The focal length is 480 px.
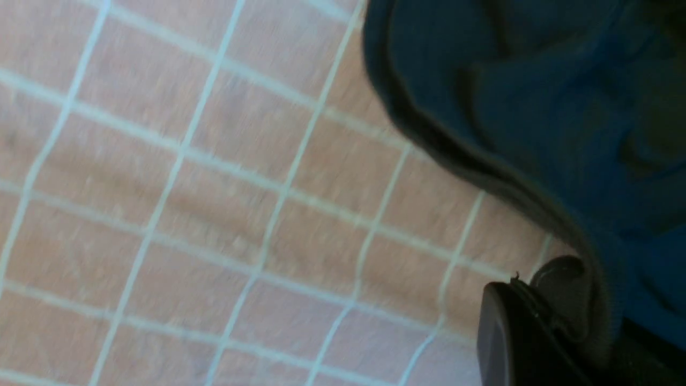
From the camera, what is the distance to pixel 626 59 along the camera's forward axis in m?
0.24

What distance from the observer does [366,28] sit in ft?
0.73

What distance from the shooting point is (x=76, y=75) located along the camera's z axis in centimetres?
19.7

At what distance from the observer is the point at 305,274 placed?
0.765 feet

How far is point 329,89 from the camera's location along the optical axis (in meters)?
0.22

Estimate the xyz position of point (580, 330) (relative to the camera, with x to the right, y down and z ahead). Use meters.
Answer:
(0.046, 0.026, 0.096)

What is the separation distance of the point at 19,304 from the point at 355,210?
0.15m

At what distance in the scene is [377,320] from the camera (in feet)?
0.81

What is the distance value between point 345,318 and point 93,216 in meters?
0.12

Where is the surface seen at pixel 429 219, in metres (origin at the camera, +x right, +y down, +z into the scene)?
(0.043, 0.010, 0.244)

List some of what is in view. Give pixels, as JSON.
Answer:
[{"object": "hem", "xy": [594, 279]}]

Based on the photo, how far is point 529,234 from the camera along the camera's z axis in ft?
0.85

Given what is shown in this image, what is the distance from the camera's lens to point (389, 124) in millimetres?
232

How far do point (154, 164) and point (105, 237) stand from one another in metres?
0.04

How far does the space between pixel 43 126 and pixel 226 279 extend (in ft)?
0.32
